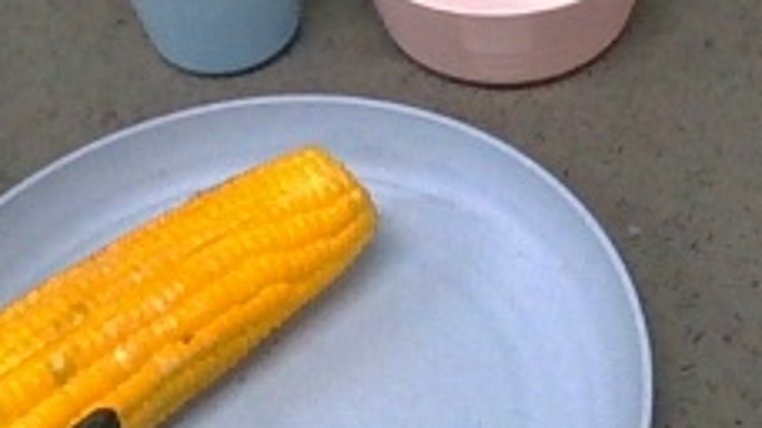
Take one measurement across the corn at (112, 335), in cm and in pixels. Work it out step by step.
Physical size ≈ 4.9 cm
Opposite edges: (71, 269), (164, 419)
Size in the image = √((164 − 71)² + (419 − 269)²) = 176 px
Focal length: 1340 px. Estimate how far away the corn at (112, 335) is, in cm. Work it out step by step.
Distance = focal length × physical size ÷ size in the image = 1340 × 4.9 ÷ 176 = 37.3 cm
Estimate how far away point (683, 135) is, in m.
0.48
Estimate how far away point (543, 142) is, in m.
0.48
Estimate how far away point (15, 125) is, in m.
0.49
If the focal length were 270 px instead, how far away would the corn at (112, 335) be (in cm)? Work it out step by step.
Distance = focal length × physical size ÷ size in the image = 270 × 4.9 ÷ 176 = 7.5 cm
